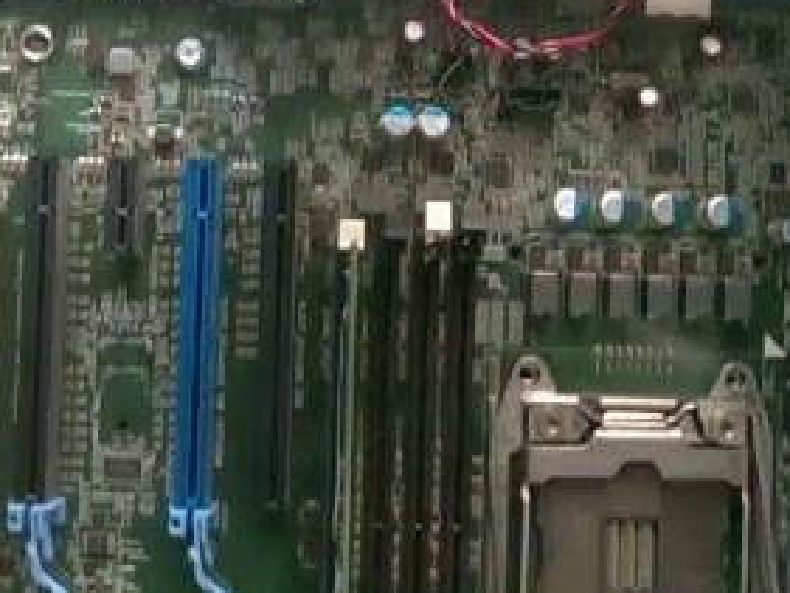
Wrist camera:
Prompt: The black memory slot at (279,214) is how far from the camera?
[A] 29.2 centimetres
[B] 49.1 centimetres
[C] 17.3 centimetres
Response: A

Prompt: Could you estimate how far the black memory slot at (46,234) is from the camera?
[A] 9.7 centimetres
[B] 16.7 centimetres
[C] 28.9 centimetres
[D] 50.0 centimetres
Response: C

